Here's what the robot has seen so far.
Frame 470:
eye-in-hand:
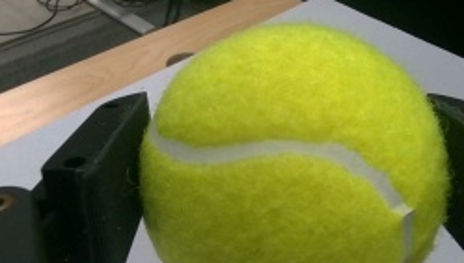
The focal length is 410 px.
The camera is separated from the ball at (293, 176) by 7 cm.
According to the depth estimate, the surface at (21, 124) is 41 cm from the camera.
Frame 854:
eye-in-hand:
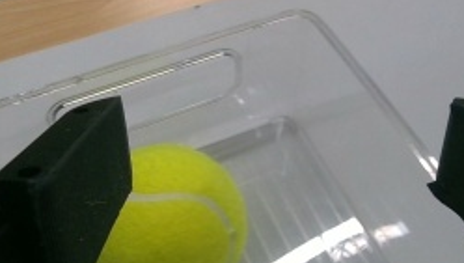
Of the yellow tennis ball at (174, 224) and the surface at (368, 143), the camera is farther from the surface at (368, 143).
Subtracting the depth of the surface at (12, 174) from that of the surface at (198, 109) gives 18 cm.
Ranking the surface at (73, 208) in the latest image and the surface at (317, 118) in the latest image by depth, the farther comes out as the surface at (317, 118) in the latest image.
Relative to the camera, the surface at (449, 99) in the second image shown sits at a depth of 25 cm.
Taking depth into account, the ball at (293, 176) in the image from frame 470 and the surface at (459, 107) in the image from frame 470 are 5 cm apart.
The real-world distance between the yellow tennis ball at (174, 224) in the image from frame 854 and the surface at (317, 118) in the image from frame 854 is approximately 13 cm.
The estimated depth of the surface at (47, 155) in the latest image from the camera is 8 cm.
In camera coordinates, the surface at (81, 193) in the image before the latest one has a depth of 8 cm.
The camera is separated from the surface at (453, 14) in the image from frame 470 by 110 cm.
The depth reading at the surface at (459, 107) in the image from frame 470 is 10 cm.
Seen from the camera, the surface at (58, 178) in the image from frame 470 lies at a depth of 8 cm.
